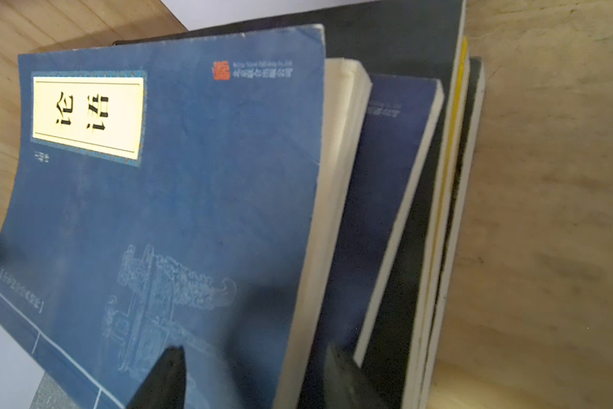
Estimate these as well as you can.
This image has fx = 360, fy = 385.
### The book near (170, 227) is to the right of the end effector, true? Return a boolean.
False

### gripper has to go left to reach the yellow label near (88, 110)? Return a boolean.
True

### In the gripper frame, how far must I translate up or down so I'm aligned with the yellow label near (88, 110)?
1.3 inches up.

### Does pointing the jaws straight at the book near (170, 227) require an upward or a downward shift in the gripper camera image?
Up.

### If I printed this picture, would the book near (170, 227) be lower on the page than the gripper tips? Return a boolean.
False.

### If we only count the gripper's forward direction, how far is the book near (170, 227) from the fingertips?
1.5 inches.

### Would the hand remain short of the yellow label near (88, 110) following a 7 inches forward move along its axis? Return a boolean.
False

